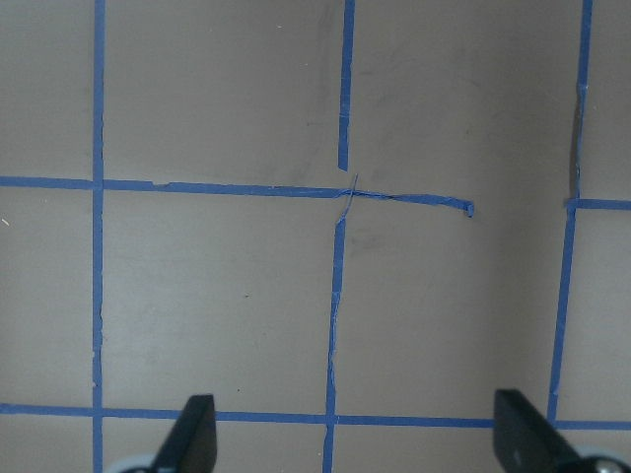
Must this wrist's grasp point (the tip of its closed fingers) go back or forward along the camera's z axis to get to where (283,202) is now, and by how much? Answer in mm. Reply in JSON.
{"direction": "forward", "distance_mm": 306}

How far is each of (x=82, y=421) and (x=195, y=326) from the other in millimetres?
161

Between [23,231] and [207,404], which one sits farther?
[23,231]

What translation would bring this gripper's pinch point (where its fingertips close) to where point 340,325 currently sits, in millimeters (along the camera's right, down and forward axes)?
(13, 35, 321)

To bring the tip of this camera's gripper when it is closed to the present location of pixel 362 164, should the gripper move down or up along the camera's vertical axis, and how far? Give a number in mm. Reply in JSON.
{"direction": "up", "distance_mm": 133}

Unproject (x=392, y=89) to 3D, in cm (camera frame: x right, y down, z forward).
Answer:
(7.6, -14.8, 45.6)

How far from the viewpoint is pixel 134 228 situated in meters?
0.47

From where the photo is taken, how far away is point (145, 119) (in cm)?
45.4

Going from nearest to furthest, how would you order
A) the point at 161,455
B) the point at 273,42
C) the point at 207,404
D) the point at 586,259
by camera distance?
1. the point at 161,455
2. the point at 207,404
3. the point at 273,42
4. the point at 586,259

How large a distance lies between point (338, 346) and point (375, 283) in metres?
0.08

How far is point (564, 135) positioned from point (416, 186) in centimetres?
15.9

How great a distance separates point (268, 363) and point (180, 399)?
10.2 centimetres

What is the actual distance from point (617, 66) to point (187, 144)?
43.9 cm

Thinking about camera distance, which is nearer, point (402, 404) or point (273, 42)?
point (273, 42)

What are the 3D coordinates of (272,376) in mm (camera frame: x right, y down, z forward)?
(-47, 148, 486)

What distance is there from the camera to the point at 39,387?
0.48 meters

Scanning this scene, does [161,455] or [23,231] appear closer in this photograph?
[161,455]

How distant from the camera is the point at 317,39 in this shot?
1.475 feet

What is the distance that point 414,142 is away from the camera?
462mm

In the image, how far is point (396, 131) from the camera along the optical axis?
0.46 meters

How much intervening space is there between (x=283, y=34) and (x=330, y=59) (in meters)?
0.05

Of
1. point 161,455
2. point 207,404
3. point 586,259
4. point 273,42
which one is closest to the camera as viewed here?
point 161,455

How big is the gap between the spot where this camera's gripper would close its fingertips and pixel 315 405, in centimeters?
35.2

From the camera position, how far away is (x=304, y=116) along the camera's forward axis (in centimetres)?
45.7

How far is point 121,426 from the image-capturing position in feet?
1.60

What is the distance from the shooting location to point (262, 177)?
1.519 feet

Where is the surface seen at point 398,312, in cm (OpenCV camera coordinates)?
(8.6, 7.9, 48.1)
